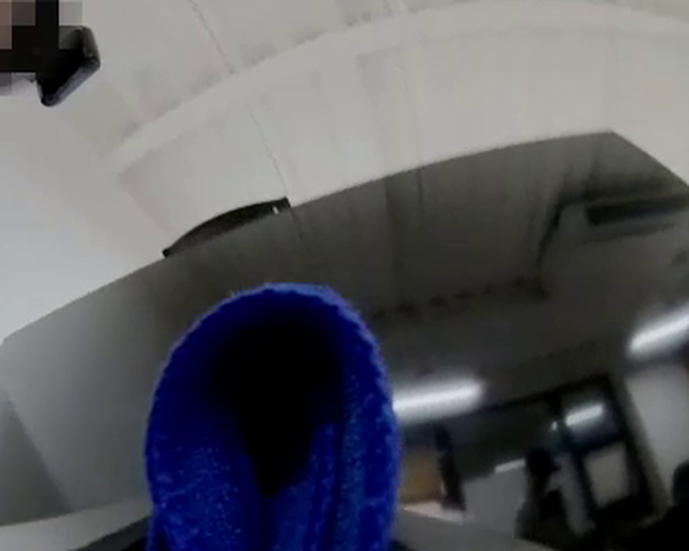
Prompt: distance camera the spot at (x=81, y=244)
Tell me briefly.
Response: The spot at (x=81, y=244) has a depth from the camera of 33.9 inches.

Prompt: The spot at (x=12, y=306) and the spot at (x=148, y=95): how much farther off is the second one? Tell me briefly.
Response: The front-to-back separation from the spot at (x=12, y=306) back to the spot at (x=148, y=95) is 24.8 inches.

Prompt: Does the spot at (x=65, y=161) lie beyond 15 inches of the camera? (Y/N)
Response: Y

